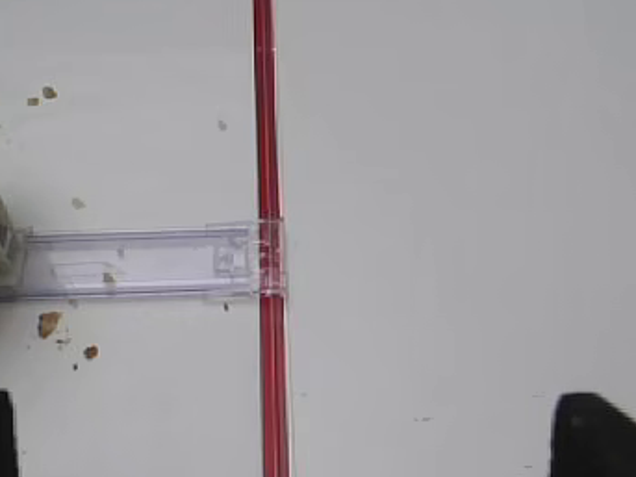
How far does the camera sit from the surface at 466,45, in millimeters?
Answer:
approximately 457 mm
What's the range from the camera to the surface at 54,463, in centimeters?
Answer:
approximately 34.5 cm
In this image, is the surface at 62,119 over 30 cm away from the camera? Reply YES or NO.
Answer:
YES
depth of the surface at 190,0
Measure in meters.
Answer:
approximately 0.476 m
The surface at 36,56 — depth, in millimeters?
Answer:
approximately 454 mm
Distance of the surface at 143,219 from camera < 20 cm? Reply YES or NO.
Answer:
NO
